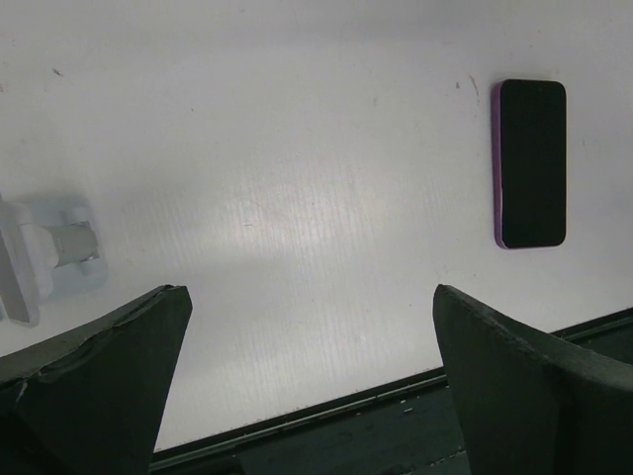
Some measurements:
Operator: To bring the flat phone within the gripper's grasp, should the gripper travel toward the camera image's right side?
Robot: yes
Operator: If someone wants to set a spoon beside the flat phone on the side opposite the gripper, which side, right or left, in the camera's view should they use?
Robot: right
